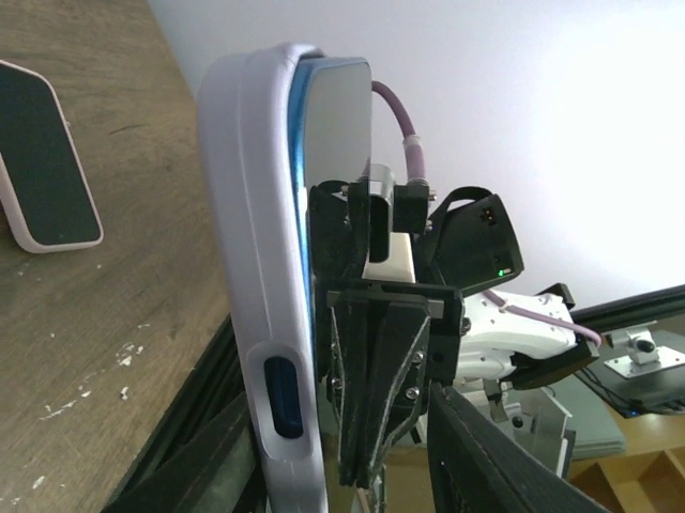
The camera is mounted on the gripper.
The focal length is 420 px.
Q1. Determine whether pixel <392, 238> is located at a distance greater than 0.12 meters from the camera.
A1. Yes.

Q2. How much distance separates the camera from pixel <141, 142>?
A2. I'd say 48.0 centimeters.

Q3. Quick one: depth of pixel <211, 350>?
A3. Estimated at 49.1 centimeters.

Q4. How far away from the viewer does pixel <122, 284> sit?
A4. That's 38.7 centimeters.

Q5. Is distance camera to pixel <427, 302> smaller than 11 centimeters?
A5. No.

